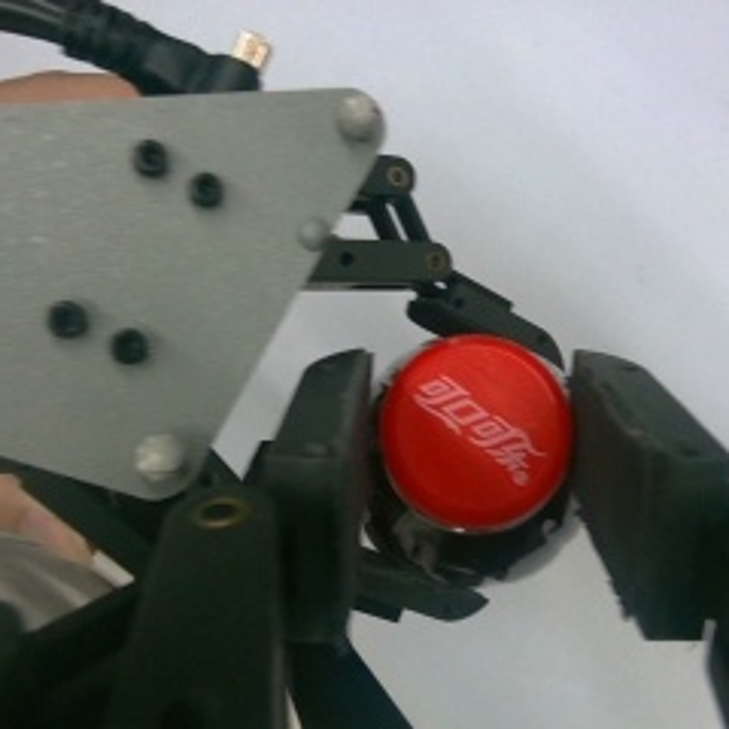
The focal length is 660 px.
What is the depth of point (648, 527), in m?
0.077
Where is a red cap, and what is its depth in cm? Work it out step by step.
Position in the image: (478, 423)
Edges: (476, 335), (476, 530)
Apparent size = 530 − 335 = 195 px
True size ≈ 3.0 cm
Depth = focal length × true size ÷ apparent size = 660 × 3.0 ÷ 195 = 10.2 cm
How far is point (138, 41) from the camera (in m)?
0.130
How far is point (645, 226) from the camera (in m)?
0.327
